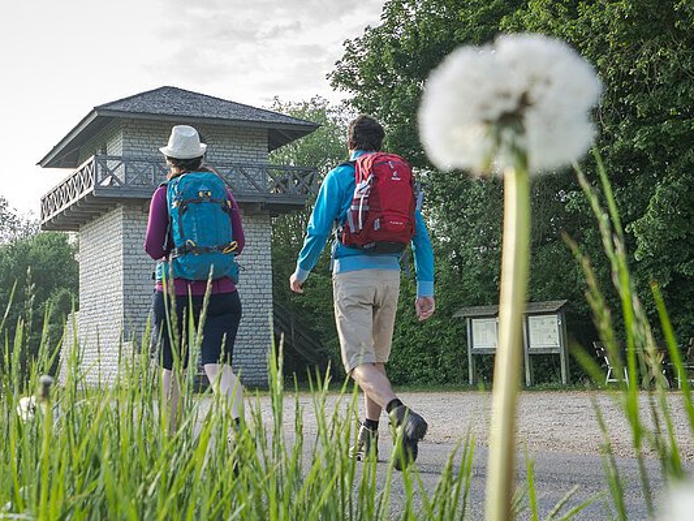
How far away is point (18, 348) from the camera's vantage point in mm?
2232

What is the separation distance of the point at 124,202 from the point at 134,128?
2.42 meters

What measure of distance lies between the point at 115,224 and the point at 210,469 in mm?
21262

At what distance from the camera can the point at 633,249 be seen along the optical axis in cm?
1814

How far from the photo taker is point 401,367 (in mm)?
20319

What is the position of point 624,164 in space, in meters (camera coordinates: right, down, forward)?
(5.17, -1.80, 17.86)

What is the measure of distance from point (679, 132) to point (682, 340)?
13.4ft

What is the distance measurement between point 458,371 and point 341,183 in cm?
1503

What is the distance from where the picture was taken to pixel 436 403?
451 inches

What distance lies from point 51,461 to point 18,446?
0.36 metres

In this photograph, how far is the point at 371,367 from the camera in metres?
4.19

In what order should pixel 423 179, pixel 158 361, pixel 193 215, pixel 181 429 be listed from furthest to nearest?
pixel 423 179, pixel 193 215, pixel 158 361, pixel 181 429

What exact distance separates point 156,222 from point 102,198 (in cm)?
1762

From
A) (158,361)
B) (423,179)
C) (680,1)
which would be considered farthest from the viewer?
(423,179)

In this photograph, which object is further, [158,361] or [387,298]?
[387,298]

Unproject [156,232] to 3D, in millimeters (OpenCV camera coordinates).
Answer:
(-936, -138, 4415)

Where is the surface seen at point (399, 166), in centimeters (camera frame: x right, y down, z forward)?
(24, -45, 445)

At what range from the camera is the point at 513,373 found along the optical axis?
0.53 m

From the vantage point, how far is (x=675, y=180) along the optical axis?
51.9 ft

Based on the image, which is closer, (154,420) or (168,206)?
(154,420)

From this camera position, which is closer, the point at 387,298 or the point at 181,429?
the point at 181,429

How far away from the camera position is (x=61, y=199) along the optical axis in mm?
24648

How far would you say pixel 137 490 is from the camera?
147 centimetres
